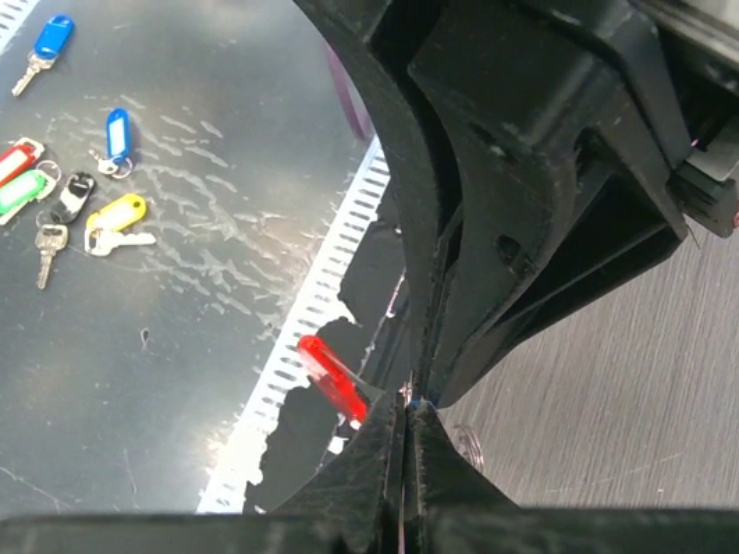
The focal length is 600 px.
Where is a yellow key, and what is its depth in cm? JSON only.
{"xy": [123, 212], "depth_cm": 47.4}
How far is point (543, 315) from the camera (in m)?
0.162
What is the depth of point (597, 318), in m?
0.470
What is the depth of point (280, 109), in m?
0.513
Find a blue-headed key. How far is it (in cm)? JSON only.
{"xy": [57, 31], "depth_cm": 52.0}
